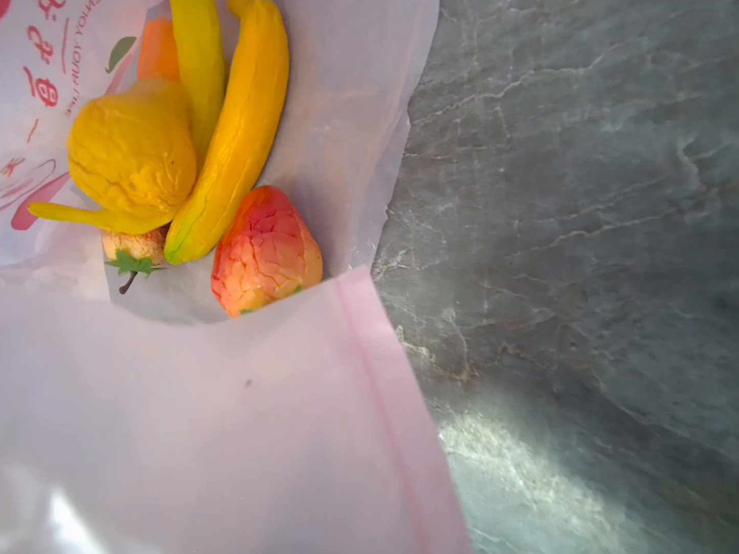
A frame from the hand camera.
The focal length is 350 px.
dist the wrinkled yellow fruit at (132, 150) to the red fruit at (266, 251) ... 9 cm
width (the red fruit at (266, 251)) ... 5 cm
